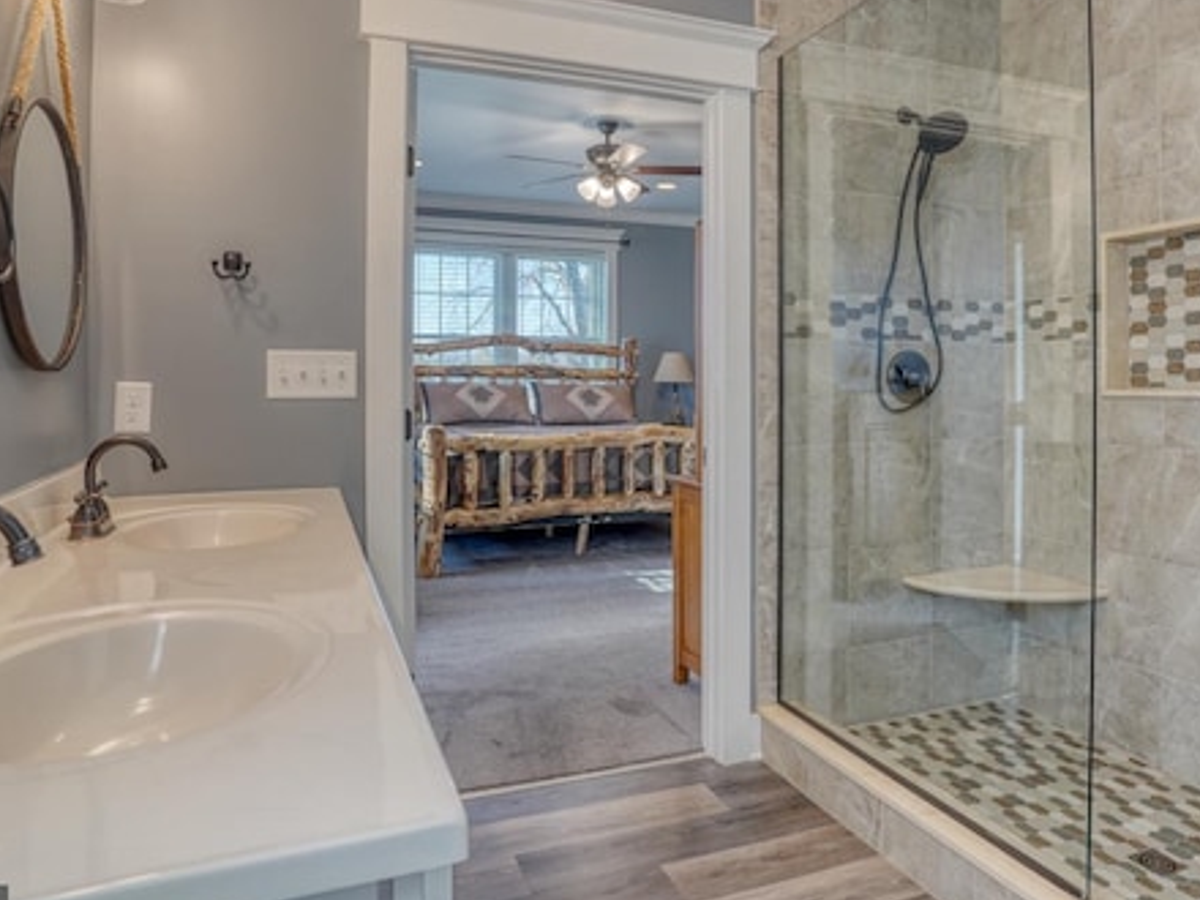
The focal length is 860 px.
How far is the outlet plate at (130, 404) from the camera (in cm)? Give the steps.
Opposite edges: (133, 380), (133, 434)
Actual span ~ 12.3 cm
Apparent span = 434 - 380 = 54 px
Depth = focal length * actual span / apparent span = 860 * 12.3 / 54 = 195.9 cm
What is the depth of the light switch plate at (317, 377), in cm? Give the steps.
Opposite edges: (265, 374), (358, 374)
Actual span ~ 22.9 cm
Apparent span = 358 - 265 = 93 px
Depth = focal length * actual span / apparent span = 860 * 22.9 / 93 = 211.8 cm
